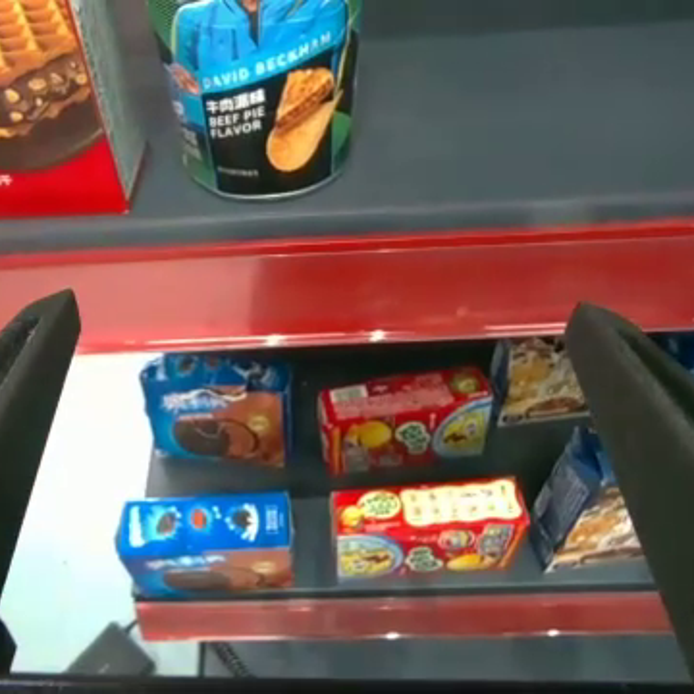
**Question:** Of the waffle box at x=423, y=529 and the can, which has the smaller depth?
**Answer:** The can.

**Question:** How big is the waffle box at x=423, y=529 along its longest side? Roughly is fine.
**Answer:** 15 centimetres.

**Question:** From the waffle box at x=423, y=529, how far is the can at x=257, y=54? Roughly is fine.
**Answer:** 37 centimetres.

